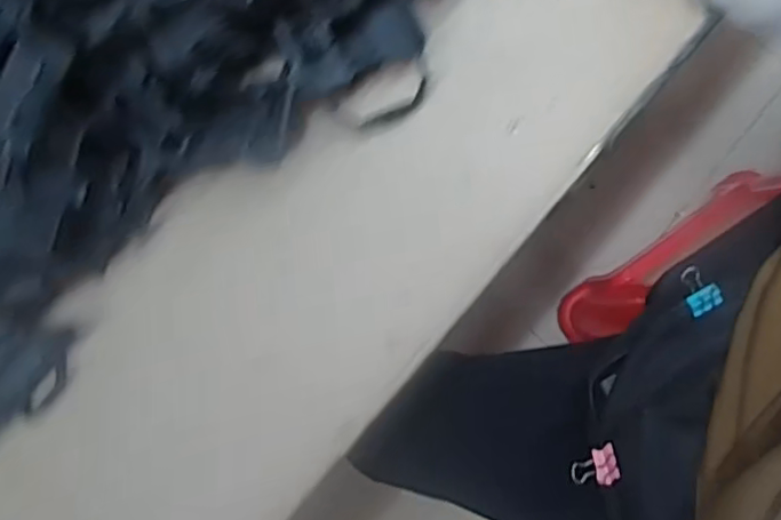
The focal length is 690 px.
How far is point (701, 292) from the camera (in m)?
0.412
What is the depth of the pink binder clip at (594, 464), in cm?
40.8
